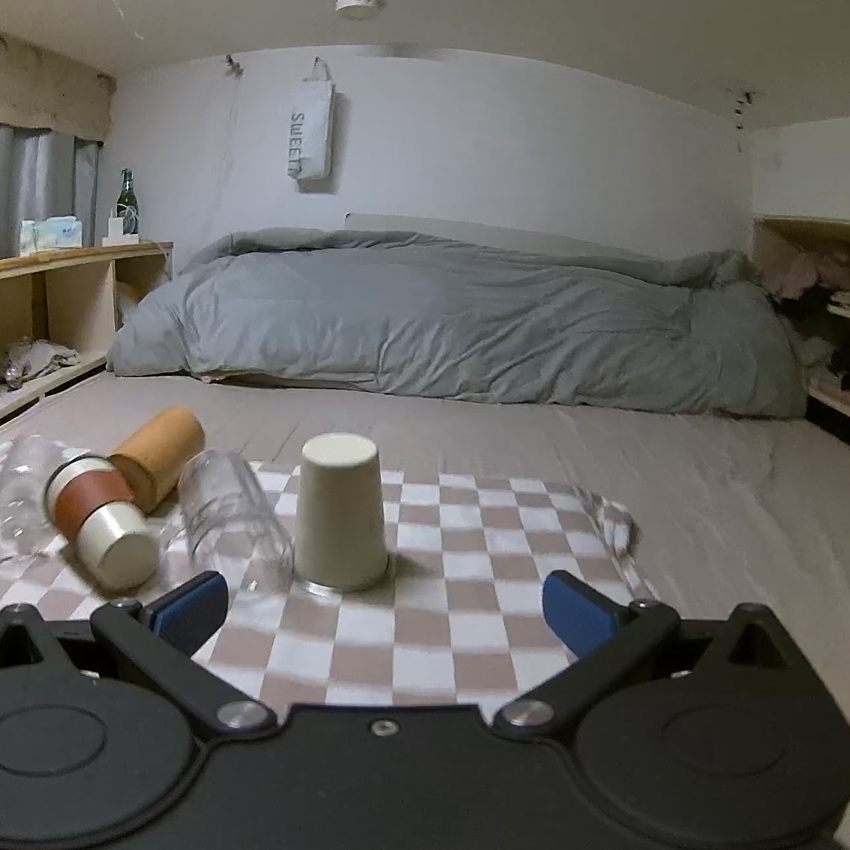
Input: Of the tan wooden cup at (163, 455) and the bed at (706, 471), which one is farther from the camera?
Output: the bed
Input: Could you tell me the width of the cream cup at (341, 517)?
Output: 6.4 cm
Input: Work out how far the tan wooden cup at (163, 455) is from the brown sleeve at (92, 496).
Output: 11.1 cm
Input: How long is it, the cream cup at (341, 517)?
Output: 12.2 cm
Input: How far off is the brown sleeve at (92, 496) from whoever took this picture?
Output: 33.0 cm
